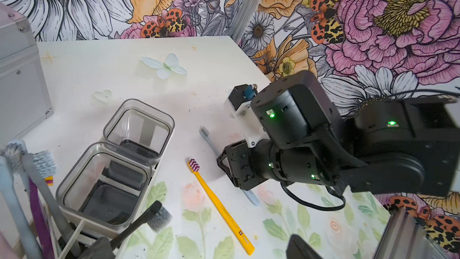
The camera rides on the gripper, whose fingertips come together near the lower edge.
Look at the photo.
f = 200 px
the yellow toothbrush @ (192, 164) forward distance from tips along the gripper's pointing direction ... 253 millimeters
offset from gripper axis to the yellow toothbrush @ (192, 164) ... 16 millimeters left / 131 millimeters down
